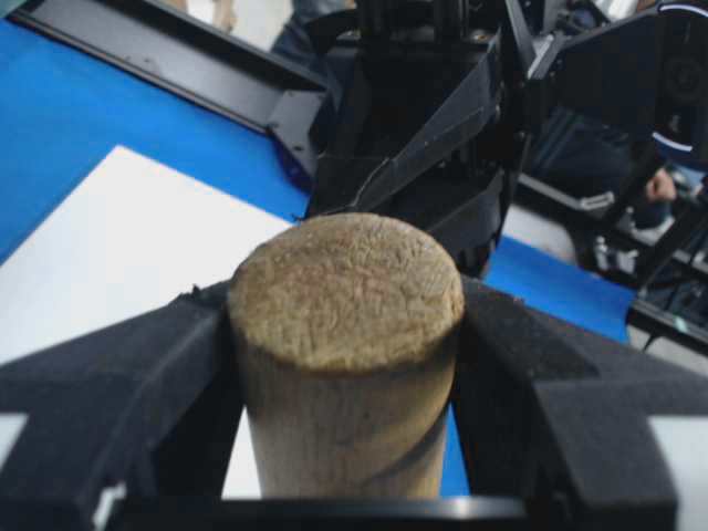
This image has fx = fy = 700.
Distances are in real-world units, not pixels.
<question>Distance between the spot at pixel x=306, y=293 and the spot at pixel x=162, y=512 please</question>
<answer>It comes to 1.9 in.</answer>
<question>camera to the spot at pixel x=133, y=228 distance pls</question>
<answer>Estimated at 19.9 in.</answer>
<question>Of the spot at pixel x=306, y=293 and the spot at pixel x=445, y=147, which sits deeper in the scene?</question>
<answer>Looks like the spot at pixel x=445, y=147.</answer>
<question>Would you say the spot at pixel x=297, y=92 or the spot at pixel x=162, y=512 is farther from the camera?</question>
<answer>The spot at pixel x=297, y=92, by depth.</answer>
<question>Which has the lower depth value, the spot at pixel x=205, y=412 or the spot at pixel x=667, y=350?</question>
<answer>It looks like the spot at pixel x=205, y=412 is nearer.</answer>
